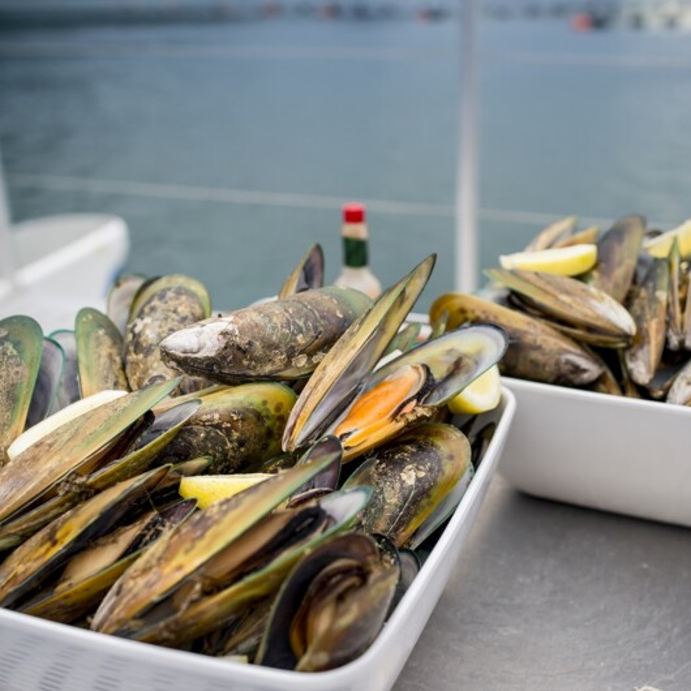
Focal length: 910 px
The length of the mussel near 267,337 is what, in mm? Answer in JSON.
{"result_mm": 105}
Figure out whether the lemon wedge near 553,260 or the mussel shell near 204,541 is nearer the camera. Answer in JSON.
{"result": "mussel shell"}
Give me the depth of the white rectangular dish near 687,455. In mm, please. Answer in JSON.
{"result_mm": 518}
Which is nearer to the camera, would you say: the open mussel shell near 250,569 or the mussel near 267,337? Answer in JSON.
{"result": "open mussel shell"}
